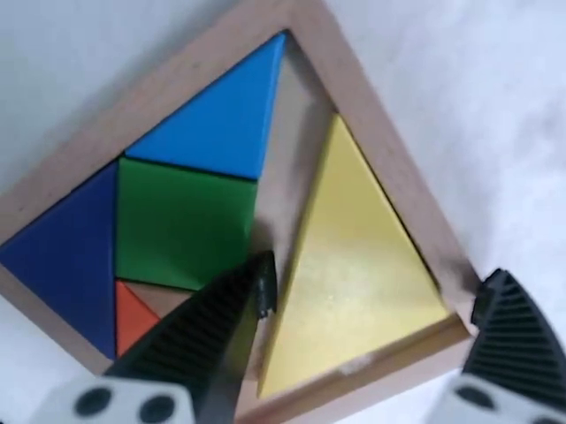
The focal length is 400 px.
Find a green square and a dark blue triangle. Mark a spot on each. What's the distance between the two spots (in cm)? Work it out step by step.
Green square: pixel (186, 220), depth ≈ 10.8 cm
Dark blue triangle: pixel (62, 255), depth ≈ 11.4 cm
Difference across the image ≈ 3.8 cm
Depth difference = 11.4 - 10.8 = 0.6 cm
Total distance = √(difference across the image² + depth difference²) = √(3.8² + 0.6²) = 3.8 cm
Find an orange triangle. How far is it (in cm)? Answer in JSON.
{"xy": [136, 318], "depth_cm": 12.3}
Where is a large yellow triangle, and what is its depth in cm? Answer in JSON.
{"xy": [363, 291], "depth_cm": 11.9}
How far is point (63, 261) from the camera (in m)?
0.115
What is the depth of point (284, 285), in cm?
12.3
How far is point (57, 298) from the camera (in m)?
0.120
